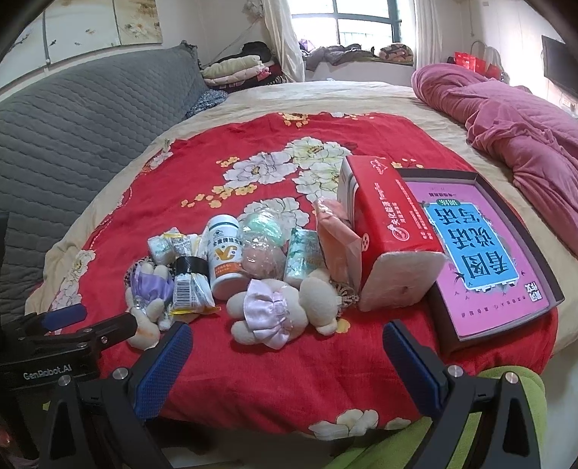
[request] Is it the case that the spot at (367, 177) lies farther from the camera than the spot at (165, 204)? Reply YES or NO.
[reply] NO
[request] How far away does the spot at (437, 239) sit from the point where this was shot? Roughly is fine. Answer in a sentence.
[reply] Relative to the camera, the spot at (437, 239) sits at a depth of 18 cm.
[request] Compare the depth of the spot at (411, 99) and the spot at (441, 394). Which is farther? Answer in a sentence.
[reply] Between the spot at (441, 394) and the spot at (411, 99), the one that lies farther from the camera is the spot at (411, 99).
[request] Could you work out the distance between the spot at (165, 204) and the spot at (411, 99)? Roughly is fine. Answer in a sentence.
[reply] The straight-line distance between the spot at (165, 204) and the spot at (411, 99) is 128 cm.
[request] quick check: the spot at (337, 321) or the spot at (471, 229) closer to cam? Answer in a sentence.
[reply] Depth-wise, of the spot at (337, 321) and the spot at (471, 229), the nearer is the spot at (337, 321).
[request] How much is the distance from the spot at (441, 394) to the spot at (337, 321)? Roughly is fine. Answer in a sentence.
[reply] The direct distance between the spot at (441, 394) and the spot at (337, 321) works out to 16 cm.
